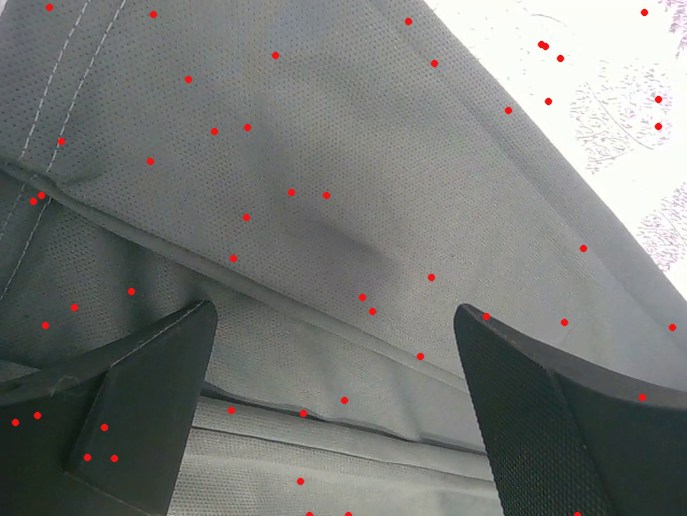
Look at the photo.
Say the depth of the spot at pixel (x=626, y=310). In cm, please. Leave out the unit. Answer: 25.6
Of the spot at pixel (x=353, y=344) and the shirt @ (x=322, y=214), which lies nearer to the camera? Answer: shirt @ (x=322, y=214)
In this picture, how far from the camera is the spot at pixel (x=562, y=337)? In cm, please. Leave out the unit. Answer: 24.1
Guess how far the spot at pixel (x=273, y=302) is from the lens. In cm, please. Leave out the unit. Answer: 16.0
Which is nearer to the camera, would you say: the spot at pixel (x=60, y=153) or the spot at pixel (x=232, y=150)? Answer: spot at pixel (x=60, y=153)
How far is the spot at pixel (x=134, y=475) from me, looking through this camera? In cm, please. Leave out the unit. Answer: 9.2
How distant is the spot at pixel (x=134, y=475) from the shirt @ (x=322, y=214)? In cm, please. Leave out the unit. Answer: 9.7
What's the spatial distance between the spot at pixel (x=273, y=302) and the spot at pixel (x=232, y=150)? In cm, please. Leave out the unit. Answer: 5.9
